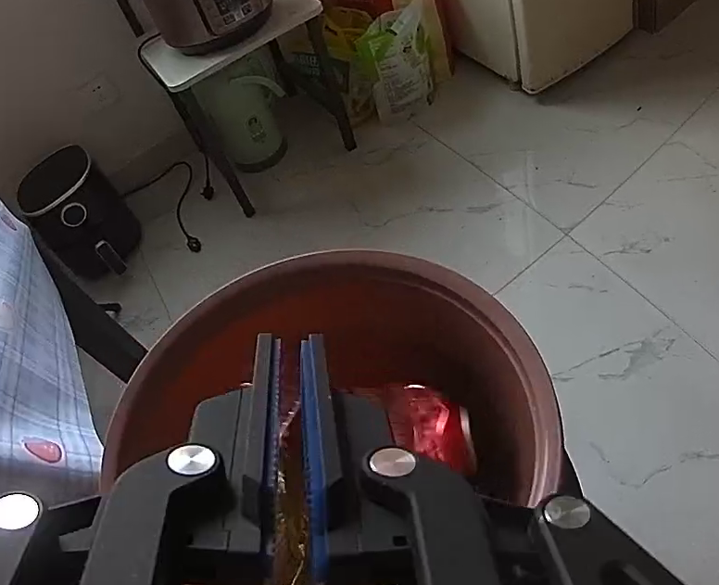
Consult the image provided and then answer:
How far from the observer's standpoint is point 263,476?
8.4 cm

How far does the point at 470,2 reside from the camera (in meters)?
1.34

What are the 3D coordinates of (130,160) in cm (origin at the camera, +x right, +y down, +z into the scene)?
(-67.2, -37.8, 154.8)

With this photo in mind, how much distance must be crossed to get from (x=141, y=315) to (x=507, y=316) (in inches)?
46.45

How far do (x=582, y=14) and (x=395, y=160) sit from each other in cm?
63.8

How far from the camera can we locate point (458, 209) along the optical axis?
127.1 centimetres

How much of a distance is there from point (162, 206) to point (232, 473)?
155.5 cm

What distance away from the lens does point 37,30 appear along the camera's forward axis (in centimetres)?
114.7

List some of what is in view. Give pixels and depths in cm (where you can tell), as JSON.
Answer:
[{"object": "bin", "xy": [510, 329], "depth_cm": 30.4}, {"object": "gold-brown wrapper", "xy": [287, 561]}, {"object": "air fryer", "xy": [79, 213], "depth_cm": 127.2}]

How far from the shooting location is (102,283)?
1.41 metres

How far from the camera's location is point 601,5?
1.29 meters

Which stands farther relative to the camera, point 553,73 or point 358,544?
point 553,73

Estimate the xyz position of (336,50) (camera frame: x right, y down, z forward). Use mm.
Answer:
(-48, -607, 1350)

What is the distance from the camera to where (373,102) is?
56.42 inches

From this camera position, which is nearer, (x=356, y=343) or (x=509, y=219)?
(x=356, y=343)

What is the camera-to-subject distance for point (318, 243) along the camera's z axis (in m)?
1.31

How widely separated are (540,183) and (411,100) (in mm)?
438
